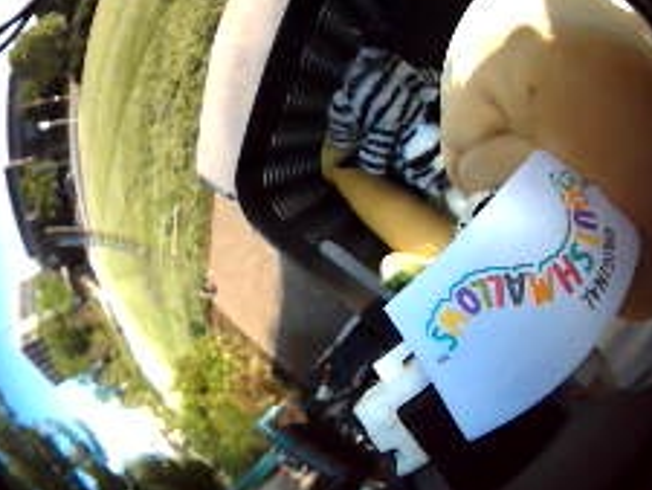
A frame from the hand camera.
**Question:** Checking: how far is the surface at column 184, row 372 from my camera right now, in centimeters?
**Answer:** The depth is 154.5 cm.

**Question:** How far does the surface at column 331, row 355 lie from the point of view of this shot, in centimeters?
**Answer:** That's 76.3 cm.

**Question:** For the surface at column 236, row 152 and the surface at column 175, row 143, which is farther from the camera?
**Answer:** Farther: the surface at column 175, row 143

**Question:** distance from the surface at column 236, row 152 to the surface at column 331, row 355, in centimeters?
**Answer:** Around 72.1 cm.

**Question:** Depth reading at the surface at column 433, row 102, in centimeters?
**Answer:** Close to 13.9 cm.

